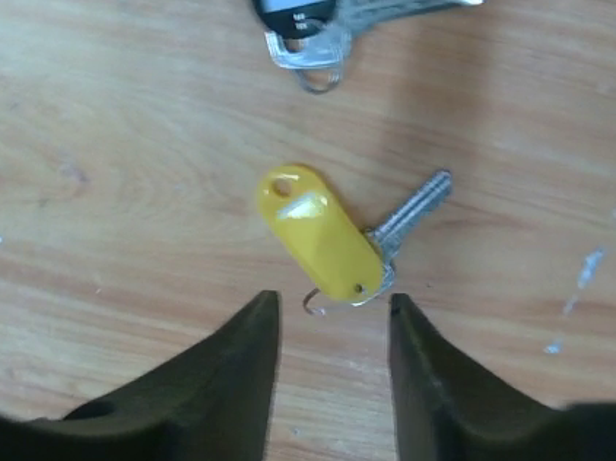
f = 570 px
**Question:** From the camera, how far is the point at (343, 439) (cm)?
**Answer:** 21.9cm.

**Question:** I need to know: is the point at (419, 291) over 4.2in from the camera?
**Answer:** Yes.

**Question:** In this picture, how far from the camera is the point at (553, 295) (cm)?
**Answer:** 17.0cm.

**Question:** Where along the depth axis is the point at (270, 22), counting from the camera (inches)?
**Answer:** 5.6in.

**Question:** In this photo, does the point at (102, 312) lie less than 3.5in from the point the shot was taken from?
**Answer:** No.

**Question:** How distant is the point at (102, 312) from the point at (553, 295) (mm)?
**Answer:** 153mm.

